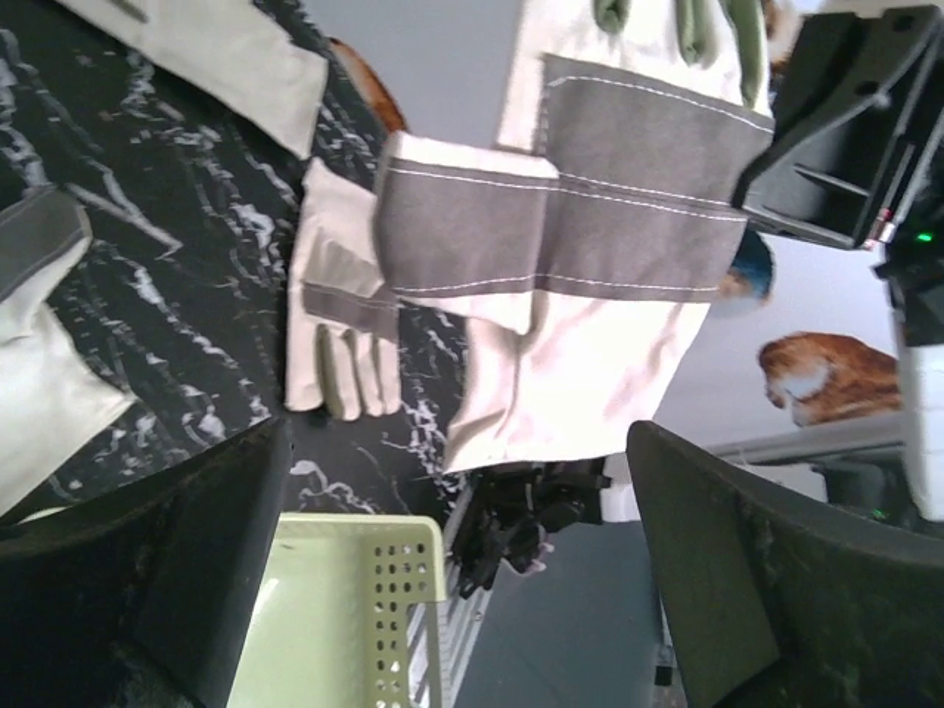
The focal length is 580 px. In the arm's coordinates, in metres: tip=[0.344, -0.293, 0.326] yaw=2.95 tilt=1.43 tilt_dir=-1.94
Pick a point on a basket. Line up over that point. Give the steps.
Basket: at (345, 575)
Where the gripper would land: (34, 545)
Error right in the picture: about 0.230 m
Error up in the picture: about 0.007 m, after correcting for the viewing angle (in raw pixels, the point is below the landing spot)
Picture right, in the arm's axes = (cos(yaw), sin(yaw)) = (cos(2.95), sin(2.95)) = (-0.982, 0.190)
Picture up, in the arm's axes = (-sin(yaw), cos(yaw)) = (-0.190, -0.982)
Move = error right * picture right + error up * picture up = 0.230 * (-0.982, 0.190) + 0.007 * (-0.190, -0.982) = (-0.227, 0.037) m
Target = tip + move = (0.344, -0.293) + (-0.227, 0.037) = (0.117, -0.256) m
Length of the move = sqrt((-0.227)^2 + 0.037^2) = 0.230 m
Lined up to begin with (within 0.02 m)? 0.230 >= 0.02, so no
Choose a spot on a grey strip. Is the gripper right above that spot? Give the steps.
Grey strip: at (372, 316)
Where the gripper would land: (34, 545)
Error right in the picture: about 0.220 m
Error up in the picture: about 0.252 m
Picture right, in the arm's axes = (cos(yaw), sin(yaw)) = (cos(2.95), sin(2.95)) = (-0.982, 0.190)
Picture up, in the arm's axes = (-sin(yaw), cos(yaw)) = (-0.190, -0.982)
Move = error right * picture right + error up * picture up = 0.220 * (-0.982, 0.190) + 0.252 * (-0.190, -0.982) = (-0.264, -0.206) m
Target = tip + move = (0.344, -0.293) + (-0.264, -0.206) = (0.080, -0.499) m
Length of the move = sqrt((-0.264)^2 + (-0.206)^2) = 0.335 m
Lined up (within 0.02 m)? 0.335 >= 0.02, so no
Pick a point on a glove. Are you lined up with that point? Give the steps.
Glove: at (342, 310)
Where the gripper would land: (34, 545)
Error right in the picture: about 0.183 m
Error up in the picture: about 0.240 m
Picture right, in the arm's axes = (cos(yaw), sin(yaw)) = (cos(2.95), sin(2.95)) = (-0.982, 0.190)
Picture up, in the arm's axes = (-sin(yaw), cos(yaw)) = (-0.190, -0.982)
Move = error right * picture right + error up * picture up = 0.183 * (-0.982, 0.190) + 0.240 * (-0.190, -0.982) = (-0.225, -0.201) m
Target = tip + move = (0.344, -0.293) + (-0.225, -0.201) = (0.119, -0.494) m
Length of the move = sqrt((-0.225)^2 + (-0.201)^2) = 0.302 m
Lined up (within 0.02 m)? 0.302 >= 0.02, so no
